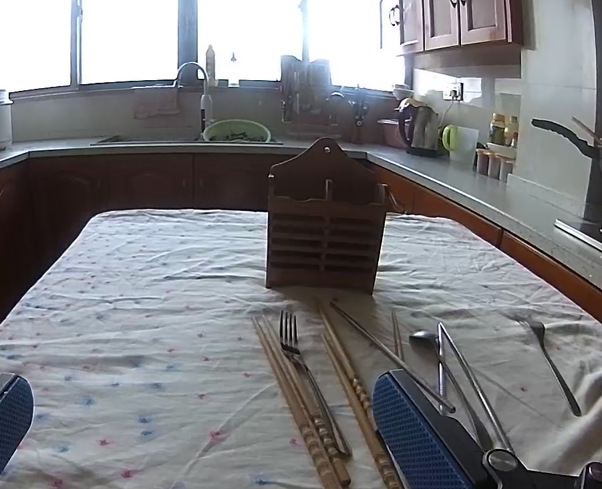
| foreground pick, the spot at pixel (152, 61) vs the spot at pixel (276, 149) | the spot at pixel (276, 149) |
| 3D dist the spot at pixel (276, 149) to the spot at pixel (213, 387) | 1.4 m |
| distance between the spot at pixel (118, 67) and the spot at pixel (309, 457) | 2.2 m |
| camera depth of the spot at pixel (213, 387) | 0.3 m |
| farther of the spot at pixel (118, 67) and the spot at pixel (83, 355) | the spot at pixel (118, 67) |
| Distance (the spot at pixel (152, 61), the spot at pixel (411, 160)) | 1.4 m |
